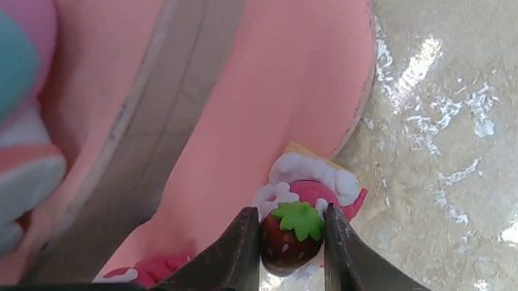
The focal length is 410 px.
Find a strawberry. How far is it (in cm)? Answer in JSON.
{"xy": [294, 225], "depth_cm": 13.3}
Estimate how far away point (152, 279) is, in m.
0.199
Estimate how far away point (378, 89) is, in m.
0.224
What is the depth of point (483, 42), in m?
0.209
